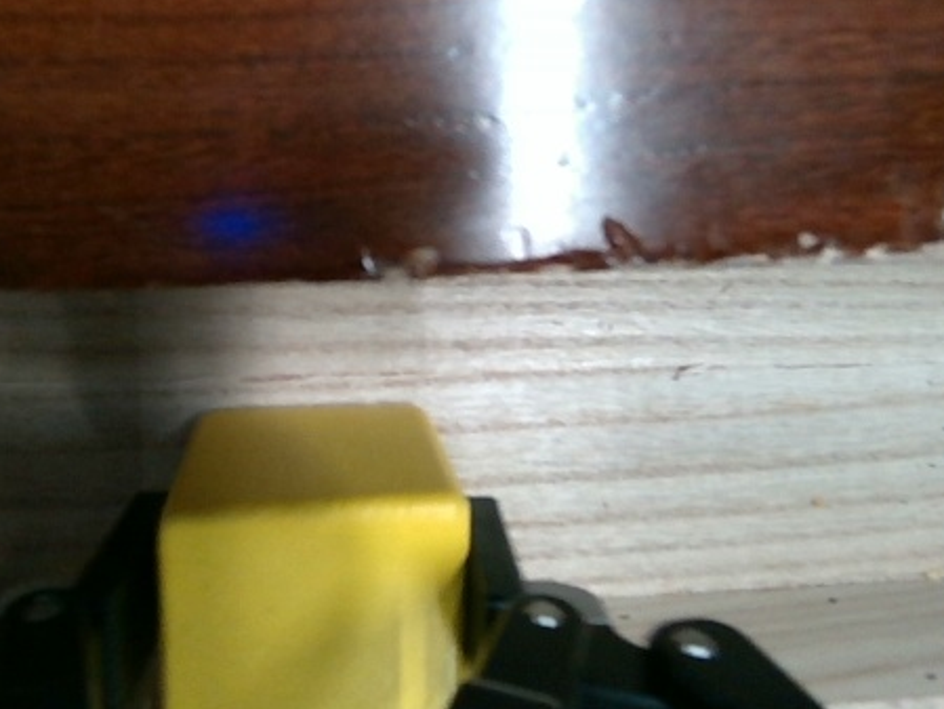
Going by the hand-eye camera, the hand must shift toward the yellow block up.
